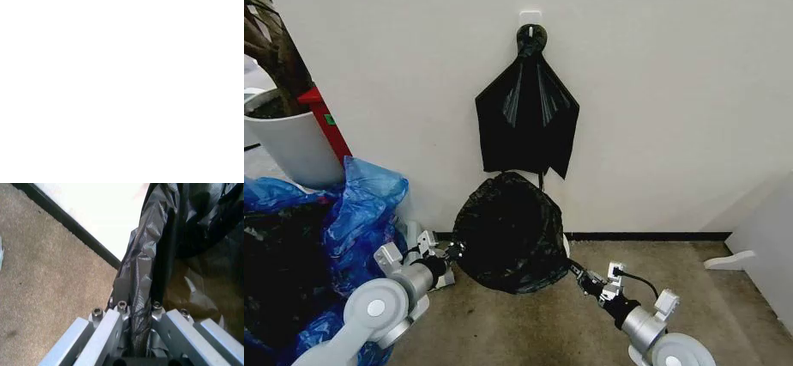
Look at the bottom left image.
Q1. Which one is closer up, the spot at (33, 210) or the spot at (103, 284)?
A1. the spot at (33, 210)

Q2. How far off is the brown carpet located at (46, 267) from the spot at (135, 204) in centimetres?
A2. about 32.4 cm

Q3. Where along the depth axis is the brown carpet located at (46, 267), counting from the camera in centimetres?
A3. about 39.9 cm

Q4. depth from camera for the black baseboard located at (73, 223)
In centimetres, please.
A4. about 46.5 cm

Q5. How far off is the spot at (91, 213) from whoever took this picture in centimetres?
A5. about 43.2 cm

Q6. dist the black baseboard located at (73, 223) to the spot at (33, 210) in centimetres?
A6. about 12.3 cm

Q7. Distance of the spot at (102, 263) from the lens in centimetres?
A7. about 57.8 cm

